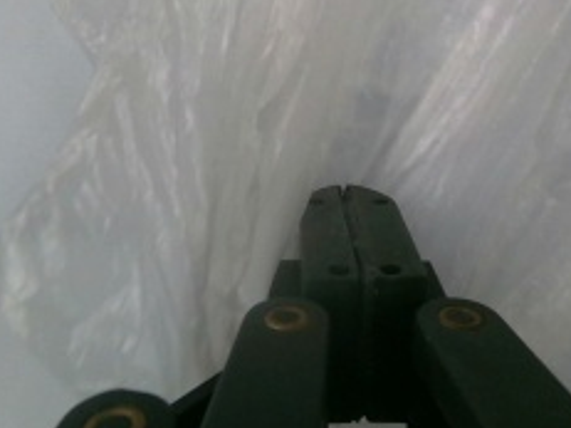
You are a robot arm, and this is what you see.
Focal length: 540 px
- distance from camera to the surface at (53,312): 11 centimetres
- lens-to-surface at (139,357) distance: 12 centimetres
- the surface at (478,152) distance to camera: 10 centimetres
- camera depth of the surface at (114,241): 12 centimetres
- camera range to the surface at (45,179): 12 centimetres
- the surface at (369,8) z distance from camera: 10 centimetres
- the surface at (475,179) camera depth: 11 centimetres
